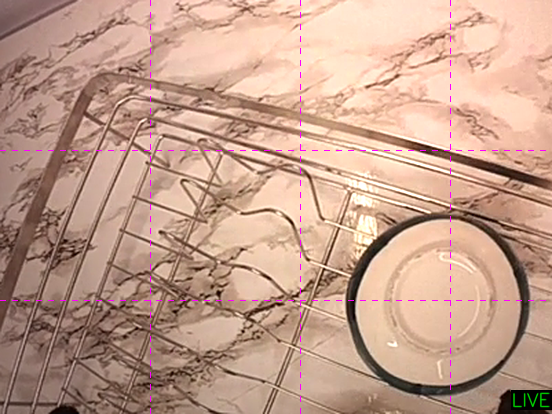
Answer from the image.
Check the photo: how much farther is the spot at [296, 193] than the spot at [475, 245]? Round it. 13 cm
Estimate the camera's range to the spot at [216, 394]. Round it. 35 cm
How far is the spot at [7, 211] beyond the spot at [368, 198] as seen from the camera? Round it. 11 cm
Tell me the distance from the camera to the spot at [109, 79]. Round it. 47 cm
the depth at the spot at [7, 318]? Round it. 43 cm
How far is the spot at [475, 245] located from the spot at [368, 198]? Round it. 12 cm
